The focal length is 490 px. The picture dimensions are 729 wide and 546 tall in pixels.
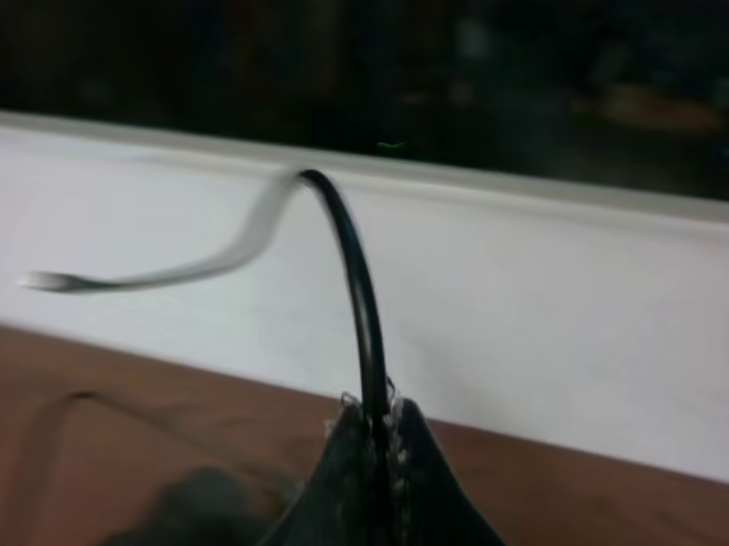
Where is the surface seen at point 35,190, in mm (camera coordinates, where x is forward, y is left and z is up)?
(725, 483, 122)

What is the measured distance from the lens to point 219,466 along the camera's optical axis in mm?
661

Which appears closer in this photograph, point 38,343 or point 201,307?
point 201,307

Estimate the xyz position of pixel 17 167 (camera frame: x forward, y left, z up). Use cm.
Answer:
(71.2, 50.1, 15.2)

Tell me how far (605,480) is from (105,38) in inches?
36.30

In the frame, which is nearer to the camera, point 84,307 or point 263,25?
point 263,25

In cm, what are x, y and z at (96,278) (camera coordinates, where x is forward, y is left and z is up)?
(79.0, 42.8, -0.8)

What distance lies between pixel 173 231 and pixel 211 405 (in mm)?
268

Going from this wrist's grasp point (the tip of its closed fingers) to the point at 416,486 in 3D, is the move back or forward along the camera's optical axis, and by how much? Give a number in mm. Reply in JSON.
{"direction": "back", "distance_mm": 31}

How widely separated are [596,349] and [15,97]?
911 mm

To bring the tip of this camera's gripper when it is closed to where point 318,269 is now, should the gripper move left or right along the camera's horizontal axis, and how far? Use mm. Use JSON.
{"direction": "left", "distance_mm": 63}

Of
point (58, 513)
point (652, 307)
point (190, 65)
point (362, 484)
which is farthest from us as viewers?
point (190, 65)

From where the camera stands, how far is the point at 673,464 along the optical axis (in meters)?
0.667

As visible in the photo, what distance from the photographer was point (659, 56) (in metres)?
0.579

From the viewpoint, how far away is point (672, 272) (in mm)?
526

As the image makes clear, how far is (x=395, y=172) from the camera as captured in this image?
1.898 ft

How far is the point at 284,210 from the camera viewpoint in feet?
2.052

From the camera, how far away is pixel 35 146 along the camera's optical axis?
26.89 inches

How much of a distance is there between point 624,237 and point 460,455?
1.196 ft

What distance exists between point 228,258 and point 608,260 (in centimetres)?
48.5

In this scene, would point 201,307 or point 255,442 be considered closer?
point 255,442

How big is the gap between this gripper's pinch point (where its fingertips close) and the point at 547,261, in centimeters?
51.3

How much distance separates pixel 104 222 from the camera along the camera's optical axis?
0.722m

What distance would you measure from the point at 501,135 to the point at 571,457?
0.458 m

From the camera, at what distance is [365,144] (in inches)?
28.15

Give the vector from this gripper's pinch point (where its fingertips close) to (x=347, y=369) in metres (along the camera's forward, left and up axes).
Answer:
(0.647, 0.027, -0.110)

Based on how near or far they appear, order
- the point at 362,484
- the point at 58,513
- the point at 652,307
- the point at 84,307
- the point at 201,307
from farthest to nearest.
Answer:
the point at 84,307, the point at 201,307, the point at 58,513, the point at 652,307, the point at 362,484
